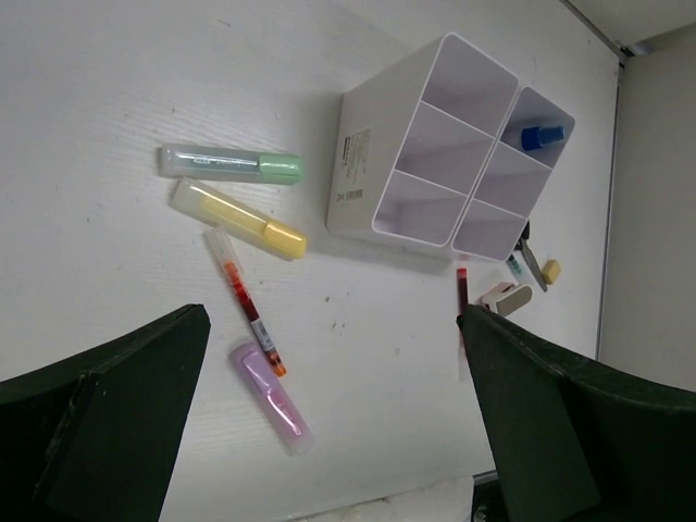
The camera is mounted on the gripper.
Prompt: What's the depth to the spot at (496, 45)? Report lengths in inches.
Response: Approximately 21.8 inches

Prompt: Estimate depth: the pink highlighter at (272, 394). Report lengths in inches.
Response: Approximately 14.4 inches

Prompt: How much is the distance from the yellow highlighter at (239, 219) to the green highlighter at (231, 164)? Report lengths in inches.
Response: Approximately 1.7 inches

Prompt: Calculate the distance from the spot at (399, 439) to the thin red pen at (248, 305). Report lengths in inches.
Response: Approximately 9.5 inches

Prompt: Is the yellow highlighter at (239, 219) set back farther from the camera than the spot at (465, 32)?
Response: No

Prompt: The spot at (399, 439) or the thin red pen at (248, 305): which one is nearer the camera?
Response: The thin red pen at (248, 305)

